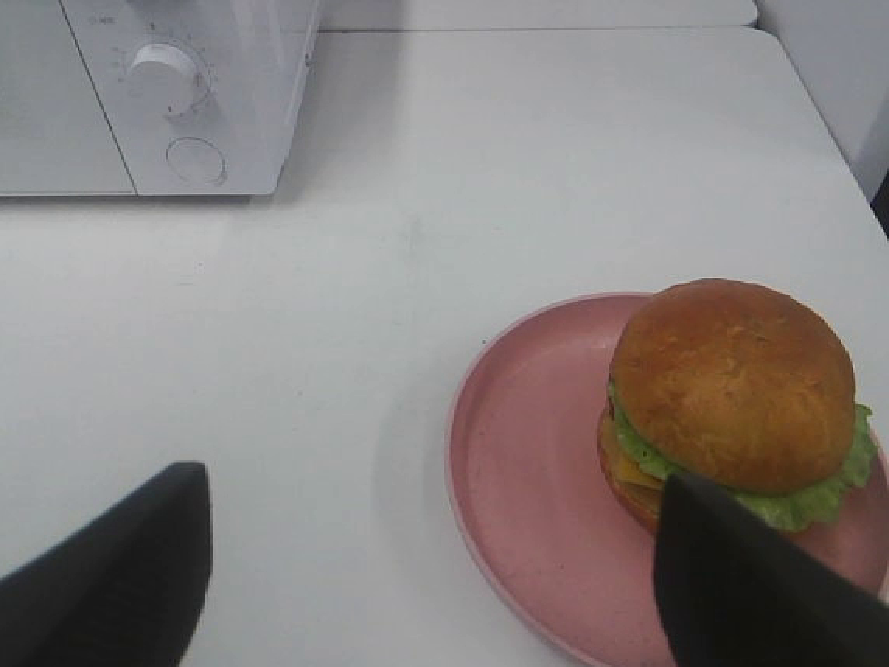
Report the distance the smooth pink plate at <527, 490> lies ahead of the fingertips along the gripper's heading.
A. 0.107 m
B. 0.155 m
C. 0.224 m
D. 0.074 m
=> C. 0.224 m
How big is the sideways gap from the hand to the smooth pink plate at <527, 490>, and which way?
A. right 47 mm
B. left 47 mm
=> A. right 47 mm
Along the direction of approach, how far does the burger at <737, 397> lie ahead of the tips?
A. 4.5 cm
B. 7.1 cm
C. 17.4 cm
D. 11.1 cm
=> C. 17.4 cm
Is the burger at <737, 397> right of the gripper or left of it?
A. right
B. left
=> A. right
